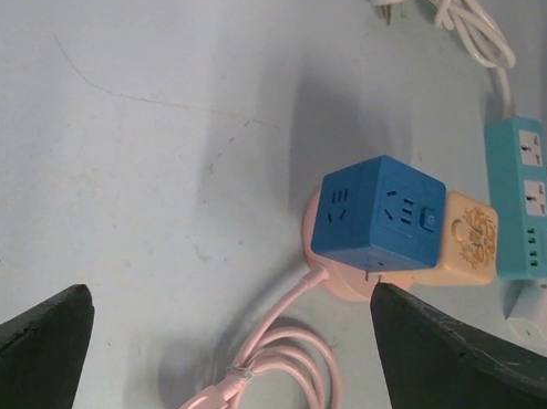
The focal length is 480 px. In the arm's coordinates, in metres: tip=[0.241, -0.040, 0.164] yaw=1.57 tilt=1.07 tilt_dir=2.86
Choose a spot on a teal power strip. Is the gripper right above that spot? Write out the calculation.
Teal power strip: at (517, 159)
Where the gripper would land: (115, 292)
Offset right in the picture ≈ 0.372 m
Offset up in the picture ≈ 0.125 m
Picture right, in the arm's axes = (cos(yaw), sin(yaw)) = (cos(1.57), sin(1.57)) = (0.001, 1.000)
Picture up, in the arm's axes = (-sin(yaw), cos(yaw)) = (-1.000, 0.001)
Move = offset right × picture right + offset up × picture up = 0.372 × (0.001, 1.000) + 0.125 × (-1.000, 0.001) = (-0.125, 0.372) m
New position = tip + move = (0.241, -0.040) + (-0.125, 0.372) = (0.116, 0.332) m
Length of the move = √((-0.125)² + 0.372²) = 0.392 m
Lined up (within 0.02 m)? 0.392 ≥ 0.02, so no
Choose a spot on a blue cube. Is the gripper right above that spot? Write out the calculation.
Blue cube: at (381, 206)
Where the gripper would land: (115, 292)
Offset right in the picture ≈ 0.138 m
Offset up in the picture ≈ 0.051 m
Picture right, in the arm's axes = (cos(yaw), sin(yaw)) = (cos(1.57), sin(1.57)) = (0.001, 1.000)
Picture up, in the arm's axes = (-sin(yaw), cos(yaw)) = (-1.000, 0.001)
Move = offset right × picture right + offset up × picture up = 0.138 × (0.001, 1.000) + 0.051 × (-1.000, 0.001) = (-0.051, 0.138) m
New position = tip + move = (0.241, -0.040) + (-0.051, 0.138) = (0.190, 0.098) m
Length of the move = √((-0.051)² + 0.138²) = 0.147 m
Lined up (within 0.02 m)? 0.147 ≥ 0.02, so no
